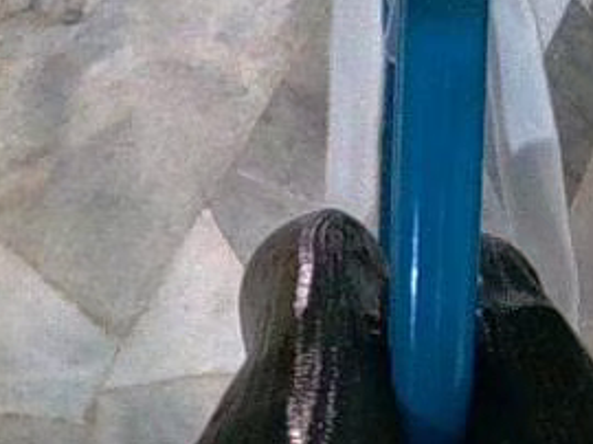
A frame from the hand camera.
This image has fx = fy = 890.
Who's closer to the camera, the point at <29, 438> or the point at <567, 434>?
The point at <567, 434>
How far back from the lens is the point at <438, 414> (centimetres)?
Approx. 6.5 cm
which one closer to camera, the point at <115, 119> or the point at <466, 282>?
The point at <466, 282>
In terms of distance from the camera, does the point at <16, 159> exceed the point at <449, 370>?
Yes
Estimate the true distance between the point at <466, 282> and the point at <449, 370>. Answer in centimetres.
Approx. 0.7 cm
